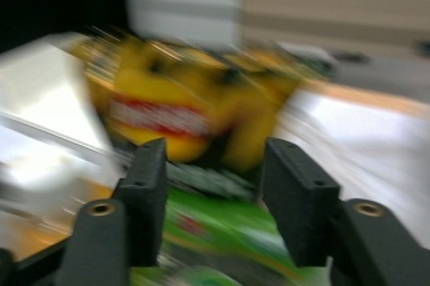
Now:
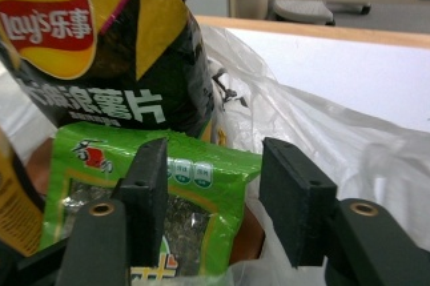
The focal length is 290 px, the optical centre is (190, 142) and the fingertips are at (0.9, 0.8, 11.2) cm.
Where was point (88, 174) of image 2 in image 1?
[190, 241]
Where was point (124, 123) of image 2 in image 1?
[209, 196]
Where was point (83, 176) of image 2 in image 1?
[187, 243]
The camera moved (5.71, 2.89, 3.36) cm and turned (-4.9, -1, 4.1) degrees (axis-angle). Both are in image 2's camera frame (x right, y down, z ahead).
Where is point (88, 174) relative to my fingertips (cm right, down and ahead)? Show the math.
In image 1: (190, 241)
Lens distortion: small
Corrected for the turn = (190, 241) rotated by (4.9, 1, -4.1) degrees = (201, 214)
Disparity in x = 201 - 88 = 113 px
Pixels from centre = 201 - 190 = 11 px
Depth = (focal length * move right - pixels from centre * move ahead) / disparity = (290 * 5.71 - 11 * 3.36) / 113 = (1655.9 - 36.96) / 113 = 1618.94 / 113 = 14.3 cm
Right of the camera = (x - centre x) * depth / focal length = (88 - 190) * 14.3 / 290 = -5.0 cm
Down from the camera = (y - centre y) * depth / focal length = (174 - 142) * 14.3 / 290 = 1.6 cm
Offset = (right, down, depth) - fingertips = (-5.0, 1.6, 14.3) - (0.9, 0.8, 11.2) = (-5.9, 0.8, 3.1) cm
Would closing now pinch that exact spot? no
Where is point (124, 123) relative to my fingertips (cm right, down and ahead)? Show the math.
In image 1: (209, 196)
Lens distortion: small
Corrected for the turn = (209, 196) rotated by (4.9, 1, -4.1) degrees = (217, 169)
Disparity in x = 217 - 124 = 93 px
Pixels from centre = 217 - 190 = 27 px
Depth = (focal length * move right - pixels from centre * move ahead) / disparity = (290 * 5.71 - 27 * 3.36) / 93 = (1655.9 - 90.72) / 93 = 1565.18 / 93 = 16.8 cm
Right of the camera = (x - centre x) * depth / focal length = (124 - 190) * 16.8 / 290 = -3.8 cm
Down from the camera = (y - centre y) * depth / focal length = (123 - 142) * 16.8 / 290 = -1.1 cm
Offset = (right, down, depth) - fingertips = (-3.8, -1.1, 16.8) - (0.9, 0.8, 11.2) = (-4.7, -1.9, 5.6) cm
Would closing now pinch that exact spot? no
